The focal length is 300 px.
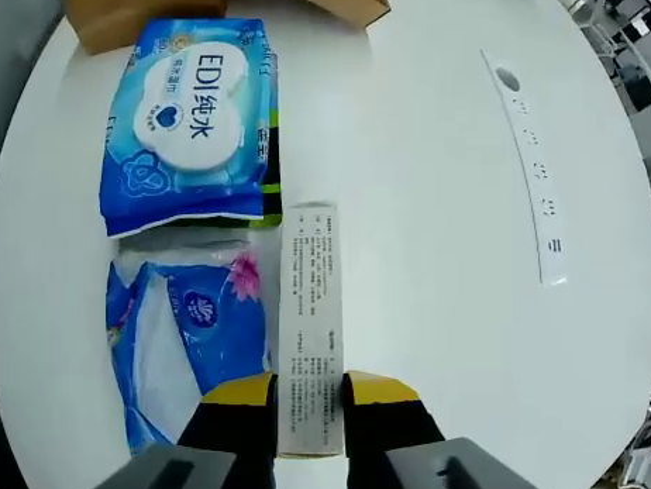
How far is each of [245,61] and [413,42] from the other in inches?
7.67

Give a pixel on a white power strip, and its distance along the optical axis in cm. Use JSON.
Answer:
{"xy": [537, 169], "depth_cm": 26.2}

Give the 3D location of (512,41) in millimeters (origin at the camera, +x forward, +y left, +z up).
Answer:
(308, -292, 310)

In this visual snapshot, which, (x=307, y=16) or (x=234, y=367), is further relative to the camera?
(x=307, y=16)

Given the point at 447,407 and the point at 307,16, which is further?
the point at 307,16

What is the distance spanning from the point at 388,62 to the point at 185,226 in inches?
9.26

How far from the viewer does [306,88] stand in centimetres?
22.4

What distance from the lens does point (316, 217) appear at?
15.1 cm

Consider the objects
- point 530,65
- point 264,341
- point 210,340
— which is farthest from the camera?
point 530,65

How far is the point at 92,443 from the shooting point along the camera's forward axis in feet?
0.479

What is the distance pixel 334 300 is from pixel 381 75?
0.716ft

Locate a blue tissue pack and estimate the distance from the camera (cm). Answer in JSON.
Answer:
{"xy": [175, 326], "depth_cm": 12.7}

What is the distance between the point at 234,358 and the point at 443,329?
0.158 meters

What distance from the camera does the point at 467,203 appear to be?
0.234 metres

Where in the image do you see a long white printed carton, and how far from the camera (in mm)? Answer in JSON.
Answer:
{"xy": [310, 292], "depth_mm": 131}

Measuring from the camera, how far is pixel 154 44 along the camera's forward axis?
0.166m

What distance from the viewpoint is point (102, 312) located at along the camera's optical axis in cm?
16.9

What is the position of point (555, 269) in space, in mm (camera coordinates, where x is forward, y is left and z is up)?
(247, -247, -27)

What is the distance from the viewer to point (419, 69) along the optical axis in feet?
0.824

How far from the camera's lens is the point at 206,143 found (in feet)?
0.525
